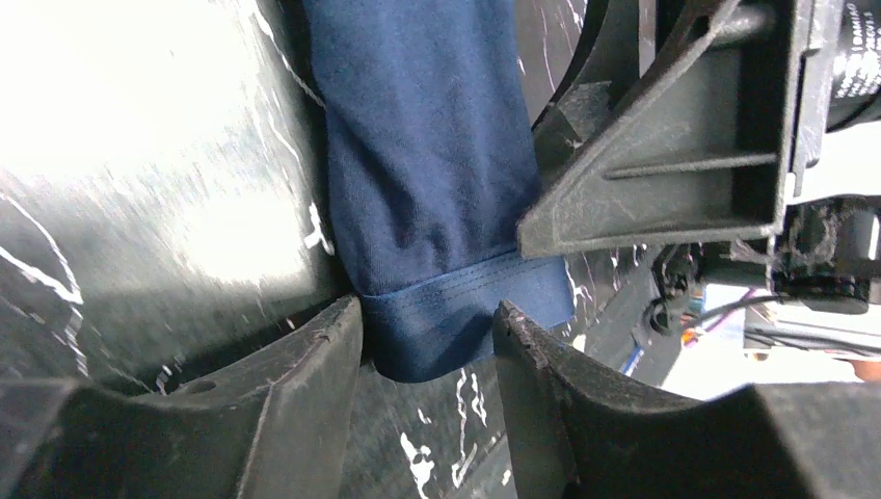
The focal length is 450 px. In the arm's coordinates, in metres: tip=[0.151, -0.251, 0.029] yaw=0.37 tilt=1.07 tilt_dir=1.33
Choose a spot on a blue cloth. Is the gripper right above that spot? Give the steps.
Blue cloth: at (435, 182)
Where the gripper would land: (425, 307)
Offset right in the image ≈ 0.001 m
Offset up in the image ≈ 0.040 m
Image right, in the arm's axes = (cos(yaw), sin(yaw)) = (cos(0.37), sin(0.37)) = (0.932, 0.362)
Image up, in the arm's axes = (-sin(yaw), cos(yaw)) = (-0.362, 0.932)
Move = offset right × image right + offset up × image up = 0.001 × (0.932, 0.362) + 0.040 × (-0.362, 0.932) = (-0.014, 0.038) m
Goal = tip + move = (0.151, -0.251) + (-0.014, 0.038) = (0.137, -0.213) m
Distance to move = √((-0.014)² + 0.038²) = 0.040 m
Lined up (within 0.02 m)? 0.040 ≥ 0.02, so no
